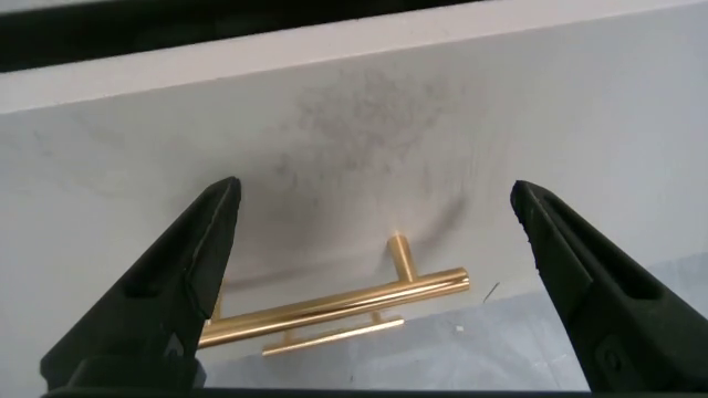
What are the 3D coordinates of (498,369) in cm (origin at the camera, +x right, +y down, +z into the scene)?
(23.0, 26.7, 55.7)

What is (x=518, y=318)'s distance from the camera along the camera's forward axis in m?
0.590

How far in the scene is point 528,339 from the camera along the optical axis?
57.3cm

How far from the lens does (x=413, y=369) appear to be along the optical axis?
1.861 feet

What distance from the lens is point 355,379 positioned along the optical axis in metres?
0.568

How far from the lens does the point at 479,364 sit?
0.563 metres

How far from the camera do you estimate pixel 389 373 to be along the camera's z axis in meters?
0.567

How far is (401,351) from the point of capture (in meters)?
0.582

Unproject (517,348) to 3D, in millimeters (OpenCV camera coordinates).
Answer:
(264, 239, 568)

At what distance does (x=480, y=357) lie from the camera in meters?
0.567

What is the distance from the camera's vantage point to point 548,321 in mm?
584
